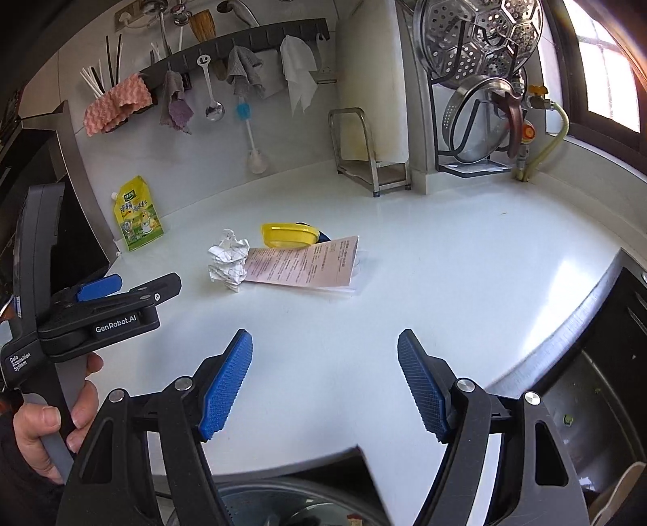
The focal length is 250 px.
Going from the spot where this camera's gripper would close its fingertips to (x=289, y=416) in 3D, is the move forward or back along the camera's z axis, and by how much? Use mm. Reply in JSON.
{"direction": "forward", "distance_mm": 30}

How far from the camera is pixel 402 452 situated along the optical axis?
4.88 inches

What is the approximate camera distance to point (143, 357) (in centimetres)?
22.4

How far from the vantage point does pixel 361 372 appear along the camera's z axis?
179mm

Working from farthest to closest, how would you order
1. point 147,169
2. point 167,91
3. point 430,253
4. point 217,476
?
point 147,169, point 167,91, point 430,253, point 217,476

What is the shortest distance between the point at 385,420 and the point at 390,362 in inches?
1.91

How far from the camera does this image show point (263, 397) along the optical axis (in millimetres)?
175

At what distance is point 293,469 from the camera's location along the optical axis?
13.5 cm

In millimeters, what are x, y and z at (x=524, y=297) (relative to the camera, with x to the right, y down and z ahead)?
(203, 22, 193)

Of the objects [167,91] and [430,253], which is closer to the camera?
[430,253]

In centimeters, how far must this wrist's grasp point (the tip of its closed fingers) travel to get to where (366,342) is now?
8.2

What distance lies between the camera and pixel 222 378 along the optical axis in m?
0.080

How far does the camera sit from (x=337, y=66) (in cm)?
41.6

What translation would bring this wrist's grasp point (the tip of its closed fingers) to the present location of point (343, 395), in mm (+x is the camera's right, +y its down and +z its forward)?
(12, 51, 38)

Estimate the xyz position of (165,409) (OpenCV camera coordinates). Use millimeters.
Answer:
(-50, 42, 58)

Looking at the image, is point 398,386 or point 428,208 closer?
point 398,386

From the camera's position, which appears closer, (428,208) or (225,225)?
(428,208)

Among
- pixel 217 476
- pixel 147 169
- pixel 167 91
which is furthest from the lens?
pixel 147 169

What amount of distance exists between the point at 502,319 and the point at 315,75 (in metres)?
0.569

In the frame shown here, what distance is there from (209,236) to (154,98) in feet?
1.246

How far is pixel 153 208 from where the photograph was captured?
506 mm

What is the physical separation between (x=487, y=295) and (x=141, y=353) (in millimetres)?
390

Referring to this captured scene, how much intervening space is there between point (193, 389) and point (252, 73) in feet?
1.740

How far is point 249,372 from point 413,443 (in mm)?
142

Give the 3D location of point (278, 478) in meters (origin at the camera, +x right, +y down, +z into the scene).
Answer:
(-0.041, 0.182, 0.167)

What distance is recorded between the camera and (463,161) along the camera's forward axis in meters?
0.367

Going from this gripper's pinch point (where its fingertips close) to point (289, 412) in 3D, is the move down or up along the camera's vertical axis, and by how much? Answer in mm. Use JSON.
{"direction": "down", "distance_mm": 64}
